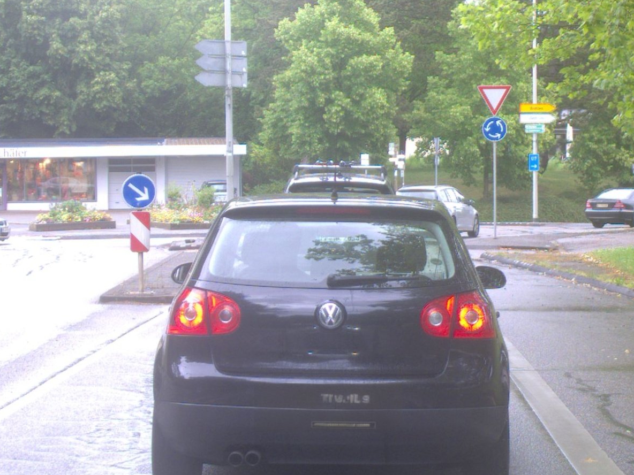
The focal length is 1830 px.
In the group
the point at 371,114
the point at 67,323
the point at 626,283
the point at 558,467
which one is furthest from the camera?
the point at 371,114

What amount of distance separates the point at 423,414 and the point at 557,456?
8.54 ft

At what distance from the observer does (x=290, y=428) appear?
8146 millimetres

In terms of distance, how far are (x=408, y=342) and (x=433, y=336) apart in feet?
1.15

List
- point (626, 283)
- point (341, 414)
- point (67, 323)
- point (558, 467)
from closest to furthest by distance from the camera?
point (341, 414) → point (558, 467) → point (67, 323) → point (626, 283)

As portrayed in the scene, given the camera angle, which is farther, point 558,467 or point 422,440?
point 558,467

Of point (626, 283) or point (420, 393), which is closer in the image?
point (420, 393)

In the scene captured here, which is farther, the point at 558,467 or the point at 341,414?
the point at 558,467

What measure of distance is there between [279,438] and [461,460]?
2.69 feet

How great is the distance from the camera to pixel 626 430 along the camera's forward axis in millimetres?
11578

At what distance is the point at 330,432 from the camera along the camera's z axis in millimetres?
8127

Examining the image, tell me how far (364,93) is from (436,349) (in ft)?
234

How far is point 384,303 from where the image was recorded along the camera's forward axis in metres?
8.30

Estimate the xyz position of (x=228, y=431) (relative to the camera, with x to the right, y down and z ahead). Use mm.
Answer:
(-399, 866, 8271)

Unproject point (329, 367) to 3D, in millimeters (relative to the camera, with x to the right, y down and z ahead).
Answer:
(54, 576, 8193)

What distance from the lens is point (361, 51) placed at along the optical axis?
3129 inches

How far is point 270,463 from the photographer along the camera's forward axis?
843 cm

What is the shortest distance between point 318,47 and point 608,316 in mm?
56972

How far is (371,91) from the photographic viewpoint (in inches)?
3108

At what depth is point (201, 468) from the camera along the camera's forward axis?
835 cm

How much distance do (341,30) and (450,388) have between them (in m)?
71.4

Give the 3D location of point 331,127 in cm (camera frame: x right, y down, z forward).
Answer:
(60, -470, 7881)

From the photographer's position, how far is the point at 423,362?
27.0 feet
